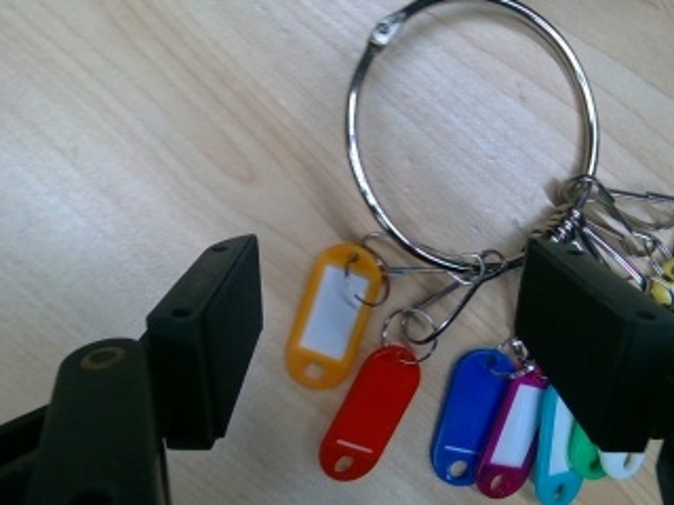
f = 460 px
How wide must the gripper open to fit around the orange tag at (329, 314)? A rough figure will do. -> Side to side, the width of the orange tag at (329, 314) is about 2 cm.
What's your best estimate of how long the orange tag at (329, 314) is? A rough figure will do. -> Tip to tip, the orange tag at (329, 314) measures about 5 cm.
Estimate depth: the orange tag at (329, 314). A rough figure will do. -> Judging by eye, the orange tag at (329, 314) is 14 cm from the camera.
